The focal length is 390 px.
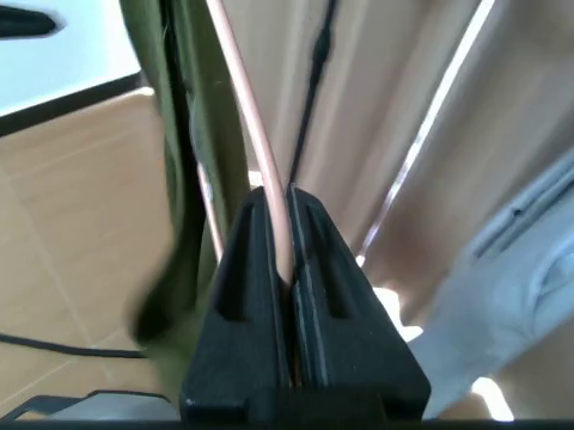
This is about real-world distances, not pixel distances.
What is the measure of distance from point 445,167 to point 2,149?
163.5 centimetres

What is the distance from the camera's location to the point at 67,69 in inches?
65.57

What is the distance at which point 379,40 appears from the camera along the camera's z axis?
2.528ft

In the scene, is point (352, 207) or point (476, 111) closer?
point (476, 111)

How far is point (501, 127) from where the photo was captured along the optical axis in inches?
28.12

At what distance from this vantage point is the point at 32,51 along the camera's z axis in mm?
1529

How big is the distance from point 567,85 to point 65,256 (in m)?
1.35

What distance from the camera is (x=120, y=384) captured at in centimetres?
101.3

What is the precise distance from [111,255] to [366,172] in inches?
33.71

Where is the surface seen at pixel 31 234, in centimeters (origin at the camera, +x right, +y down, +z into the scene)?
(-88.8, 6.9, 126.9)

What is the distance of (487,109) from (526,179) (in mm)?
144

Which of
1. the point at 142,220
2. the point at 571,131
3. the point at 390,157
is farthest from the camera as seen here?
the point at 142,220

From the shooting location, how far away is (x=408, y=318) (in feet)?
4.06

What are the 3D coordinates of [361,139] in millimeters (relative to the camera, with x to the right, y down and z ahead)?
(179, -186, 975)

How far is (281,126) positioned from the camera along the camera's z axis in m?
1.20

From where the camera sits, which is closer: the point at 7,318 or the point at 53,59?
the point at 7,318

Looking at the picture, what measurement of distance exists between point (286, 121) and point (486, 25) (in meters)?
0.60

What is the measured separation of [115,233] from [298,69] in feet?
2.70

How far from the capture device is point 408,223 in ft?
3.40

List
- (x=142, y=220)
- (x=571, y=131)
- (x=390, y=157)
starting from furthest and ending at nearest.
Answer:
1. (x=142, y=220)
2. (x=390, y=157)
3. (x=571, y=131)

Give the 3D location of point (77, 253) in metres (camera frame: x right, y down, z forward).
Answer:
(-0.707, 0.131, 1.245)

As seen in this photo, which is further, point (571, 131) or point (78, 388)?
point (78, 388)

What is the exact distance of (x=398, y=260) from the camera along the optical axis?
1.16 meters
